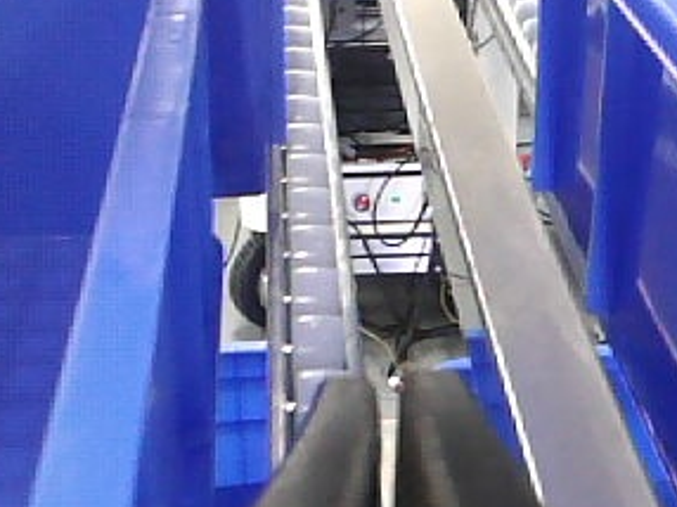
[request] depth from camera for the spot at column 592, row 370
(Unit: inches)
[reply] Around 17 in.
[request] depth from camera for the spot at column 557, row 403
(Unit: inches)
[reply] Around 17 in.
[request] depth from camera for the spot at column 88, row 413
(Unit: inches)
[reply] Around 8 in.
